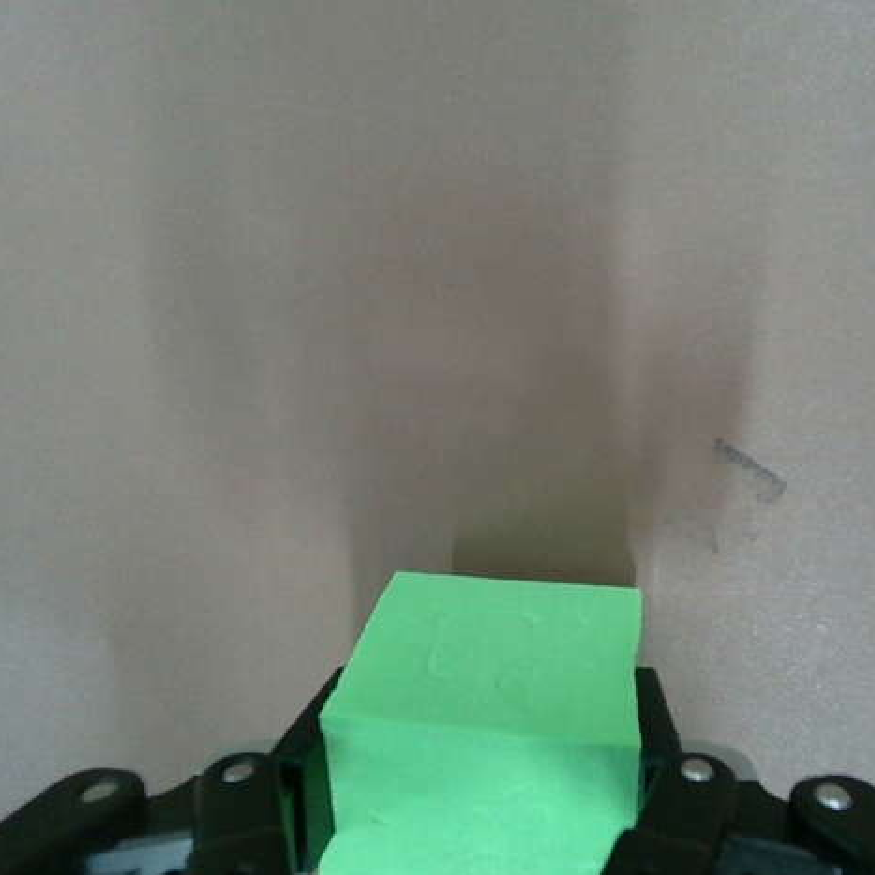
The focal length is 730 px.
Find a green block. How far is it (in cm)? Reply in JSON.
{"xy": [481, 711], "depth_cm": 12.6}
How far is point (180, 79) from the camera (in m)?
0.170
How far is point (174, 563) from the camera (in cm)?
20.2
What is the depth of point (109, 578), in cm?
20.7
